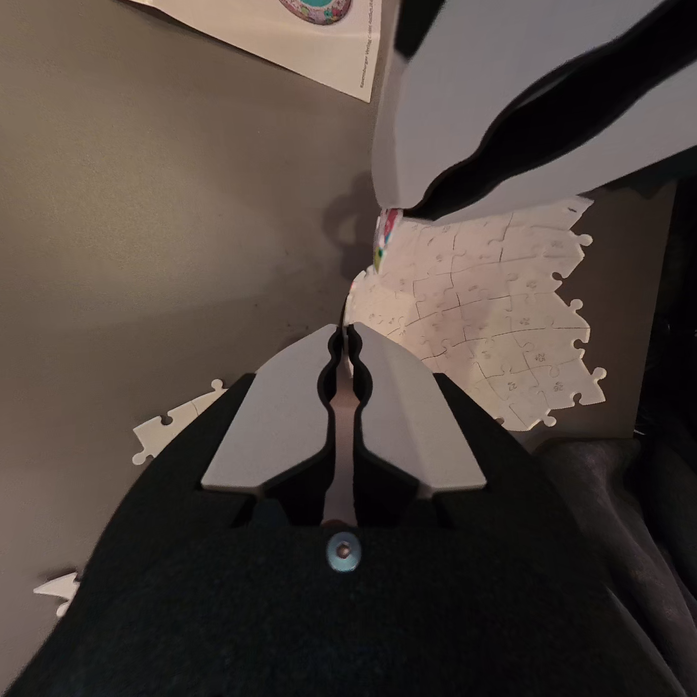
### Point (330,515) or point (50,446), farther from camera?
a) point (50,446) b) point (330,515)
b

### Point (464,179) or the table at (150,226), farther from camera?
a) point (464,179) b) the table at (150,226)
b

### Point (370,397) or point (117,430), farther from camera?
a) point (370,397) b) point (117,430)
b

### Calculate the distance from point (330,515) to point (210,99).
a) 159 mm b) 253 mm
b

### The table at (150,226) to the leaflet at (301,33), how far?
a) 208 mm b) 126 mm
b

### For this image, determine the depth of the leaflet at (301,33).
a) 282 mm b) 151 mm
b

